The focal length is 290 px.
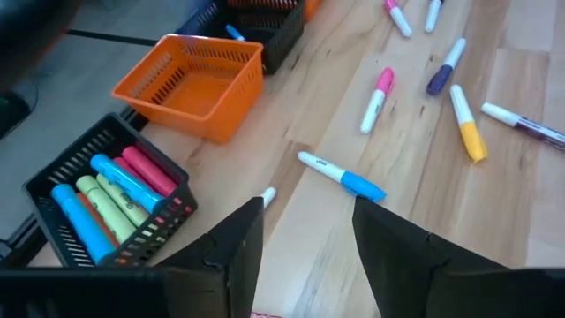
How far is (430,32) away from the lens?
13.15 inches

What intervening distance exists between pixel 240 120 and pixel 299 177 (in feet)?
0.335

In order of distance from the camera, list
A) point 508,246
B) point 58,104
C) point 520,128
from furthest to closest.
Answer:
point 58,104
point 520,128
point 508,246

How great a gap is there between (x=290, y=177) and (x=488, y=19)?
0.292 m

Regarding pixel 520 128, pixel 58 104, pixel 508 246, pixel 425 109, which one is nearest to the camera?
pixel 508 246

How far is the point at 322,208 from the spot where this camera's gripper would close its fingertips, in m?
0.142

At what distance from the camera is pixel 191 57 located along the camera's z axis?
1.221 feet

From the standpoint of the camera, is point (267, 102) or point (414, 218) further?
point (267, 102)

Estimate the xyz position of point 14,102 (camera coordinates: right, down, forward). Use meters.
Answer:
(-2.008, -0.437, 2.106)

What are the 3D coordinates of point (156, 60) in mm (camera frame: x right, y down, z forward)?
(-162, -128, 360)

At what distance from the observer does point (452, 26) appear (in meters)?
0.330

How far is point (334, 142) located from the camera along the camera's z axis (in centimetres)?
28.2

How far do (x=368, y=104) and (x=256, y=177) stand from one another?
0.138m

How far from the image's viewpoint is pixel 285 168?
279mm

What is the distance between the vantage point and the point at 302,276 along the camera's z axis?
0.221 meters

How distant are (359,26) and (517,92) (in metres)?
0.196

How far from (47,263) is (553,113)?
493 mm

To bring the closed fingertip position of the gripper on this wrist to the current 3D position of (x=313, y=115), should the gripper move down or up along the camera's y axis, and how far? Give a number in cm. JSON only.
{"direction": "up", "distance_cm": 6.9}

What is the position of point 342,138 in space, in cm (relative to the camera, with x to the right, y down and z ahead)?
(5.7, -2.3, 28.2)

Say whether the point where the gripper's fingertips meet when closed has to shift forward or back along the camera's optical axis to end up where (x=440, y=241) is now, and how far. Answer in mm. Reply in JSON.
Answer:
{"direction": "back", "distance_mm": 39}

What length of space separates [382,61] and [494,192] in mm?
183

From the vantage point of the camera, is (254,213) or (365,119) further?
(365,119)

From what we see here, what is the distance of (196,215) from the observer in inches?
10.80

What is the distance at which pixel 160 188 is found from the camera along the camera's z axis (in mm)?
281

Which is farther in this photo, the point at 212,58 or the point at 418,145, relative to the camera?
the point at 212,58

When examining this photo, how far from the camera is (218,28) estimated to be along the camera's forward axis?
0.425 metres

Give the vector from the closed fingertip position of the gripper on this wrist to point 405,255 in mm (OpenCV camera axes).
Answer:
(20, 4, -40)
